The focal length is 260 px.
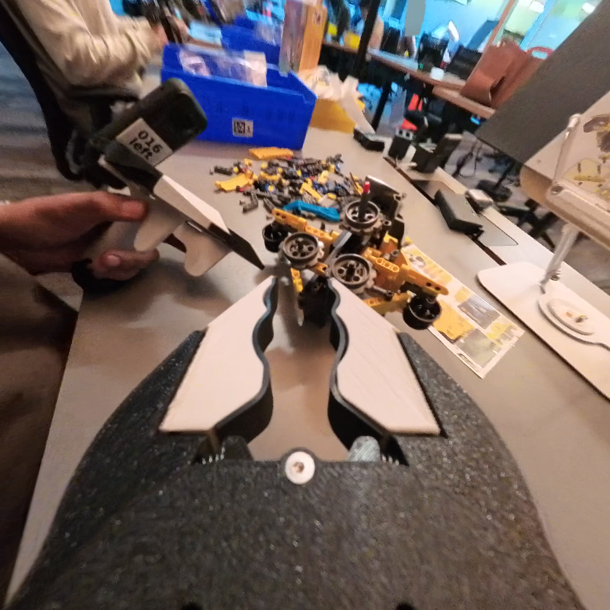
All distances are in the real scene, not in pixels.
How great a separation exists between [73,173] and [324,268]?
4.261 feet

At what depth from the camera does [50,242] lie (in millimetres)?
213

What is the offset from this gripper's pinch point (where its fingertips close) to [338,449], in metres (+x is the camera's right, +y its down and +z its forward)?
(0.026, 0.128, 0.049)

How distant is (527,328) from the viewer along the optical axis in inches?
13.53

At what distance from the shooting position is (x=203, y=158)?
18.45 inches

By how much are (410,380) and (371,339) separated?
20mm

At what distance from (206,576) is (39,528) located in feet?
0.62

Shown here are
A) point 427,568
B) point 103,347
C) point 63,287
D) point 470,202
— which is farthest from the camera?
point 63,287

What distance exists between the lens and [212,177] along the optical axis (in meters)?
0.43

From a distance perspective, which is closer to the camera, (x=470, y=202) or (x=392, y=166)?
(x=470, y=202)

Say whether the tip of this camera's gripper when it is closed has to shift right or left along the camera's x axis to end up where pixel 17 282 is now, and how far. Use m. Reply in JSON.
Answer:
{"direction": "left", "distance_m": 0.212}

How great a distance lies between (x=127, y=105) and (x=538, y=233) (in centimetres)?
230.2

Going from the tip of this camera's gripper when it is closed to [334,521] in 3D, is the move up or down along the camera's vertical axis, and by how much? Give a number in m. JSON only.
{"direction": "down", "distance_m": 0.052}

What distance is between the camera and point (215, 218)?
0.18 m

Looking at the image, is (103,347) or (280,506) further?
(103,347)

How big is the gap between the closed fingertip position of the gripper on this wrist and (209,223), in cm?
8.2

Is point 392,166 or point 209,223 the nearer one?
point 209,223

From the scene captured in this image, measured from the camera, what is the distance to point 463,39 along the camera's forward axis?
4549 millimetres

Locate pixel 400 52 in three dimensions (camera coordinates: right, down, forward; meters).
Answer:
(1.255, -3.312, 3.353)

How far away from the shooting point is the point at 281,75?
0.62 metres

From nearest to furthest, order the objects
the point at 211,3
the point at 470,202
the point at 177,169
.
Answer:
the point at 177,169 → the point at 470,202 → the point at 211,3

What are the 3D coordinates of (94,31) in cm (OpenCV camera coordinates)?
(-63.6, -82.6, 77.4)

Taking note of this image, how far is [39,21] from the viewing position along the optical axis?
0.66 meters

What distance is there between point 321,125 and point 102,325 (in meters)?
0.80

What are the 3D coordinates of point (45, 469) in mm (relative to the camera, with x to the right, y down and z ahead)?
(-162, 103, 160)

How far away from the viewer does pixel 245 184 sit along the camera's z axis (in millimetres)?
427

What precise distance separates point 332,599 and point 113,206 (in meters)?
0.25
